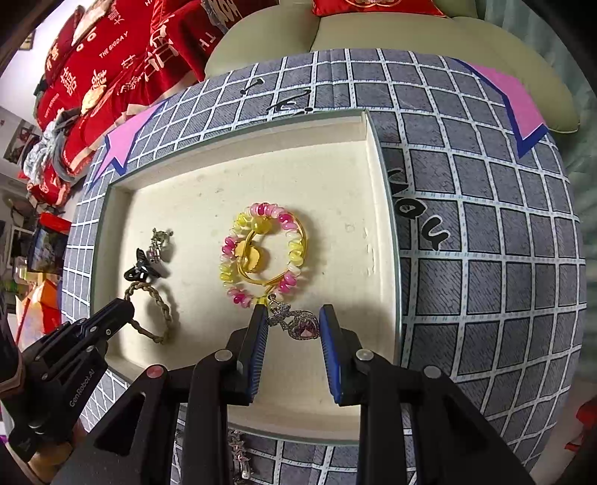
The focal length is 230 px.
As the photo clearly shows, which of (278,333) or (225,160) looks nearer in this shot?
(278,333)

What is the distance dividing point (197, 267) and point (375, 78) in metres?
0.245

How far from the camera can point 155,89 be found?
543 mm

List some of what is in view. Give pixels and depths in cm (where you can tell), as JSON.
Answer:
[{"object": "silver hair clip", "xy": [239, 455]}, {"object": "pink heart stone", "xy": [299, 323], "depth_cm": 12.9}, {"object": "bracelet", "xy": [261, 254]}]

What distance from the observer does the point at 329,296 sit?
14.6cm

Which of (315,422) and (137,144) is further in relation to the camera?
(137,144)

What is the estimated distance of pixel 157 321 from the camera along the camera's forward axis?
0.181m

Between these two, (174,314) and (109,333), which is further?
(174,314)

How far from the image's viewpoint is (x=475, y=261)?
0.123 meters

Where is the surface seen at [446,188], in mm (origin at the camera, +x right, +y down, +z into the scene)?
(114, -49, 136)

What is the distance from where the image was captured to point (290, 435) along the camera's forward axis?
106mm

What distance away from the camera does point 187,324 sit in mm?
170

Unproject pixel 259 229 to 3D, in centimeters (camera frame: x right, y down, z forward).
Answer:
(-2.3, -1.8, 15.8)

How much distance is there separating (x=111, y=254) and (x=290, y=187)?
224 mm

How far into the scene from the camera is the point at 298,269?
142 millimetres

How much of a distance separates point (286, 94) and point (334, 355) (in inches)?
9.07

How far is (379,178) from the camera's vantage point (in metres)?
0.129
